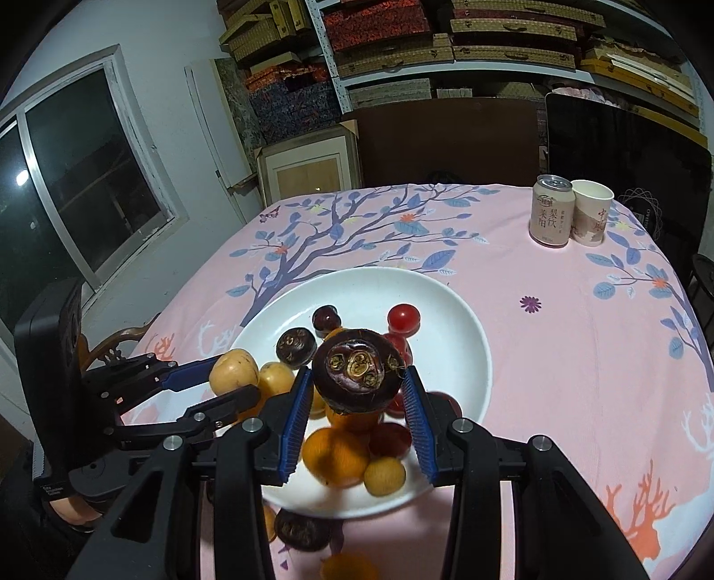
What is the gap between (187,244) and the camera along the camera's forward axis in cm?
120.0

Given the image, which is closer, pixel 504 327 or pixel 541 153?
pixel 504 327

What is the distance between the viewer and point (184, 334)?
14.30 inches

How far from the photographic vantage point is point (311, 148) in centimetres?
122.1

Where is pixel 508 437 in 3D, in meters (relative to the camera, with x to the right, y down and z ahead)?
(0.118, 0.106, 0.176)

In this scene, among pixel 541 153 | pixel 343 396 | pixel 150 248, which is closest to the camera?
pixel 343 396

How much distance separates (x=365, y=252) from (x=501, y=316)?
220mm

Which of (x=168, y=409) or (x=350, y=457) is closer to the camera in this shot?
(x=350, y=457)

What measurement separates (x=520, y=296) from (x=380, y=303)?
162mm

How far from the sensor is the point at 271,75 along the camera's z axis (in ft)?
3.577

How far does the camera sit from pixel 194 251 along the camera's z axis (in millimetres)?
1246

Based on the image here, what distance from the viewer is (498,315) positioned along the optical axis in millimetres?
265

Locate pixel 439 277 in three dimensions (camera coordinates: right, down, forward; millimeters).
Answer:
(99, -33, 328)

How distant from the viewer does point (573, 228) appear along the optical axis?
0.309 meters

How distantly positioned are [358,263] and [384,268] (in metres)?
0.089

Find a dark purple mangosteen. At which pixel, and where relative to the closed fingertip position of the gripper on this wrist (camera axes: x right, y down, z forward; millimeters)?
(356, 374), offset (-2, -7, -15)

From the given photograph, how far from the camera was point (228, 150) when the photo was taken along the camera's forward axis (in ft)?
4.122

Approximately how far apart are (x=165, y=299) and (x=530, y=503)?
4.864 ft
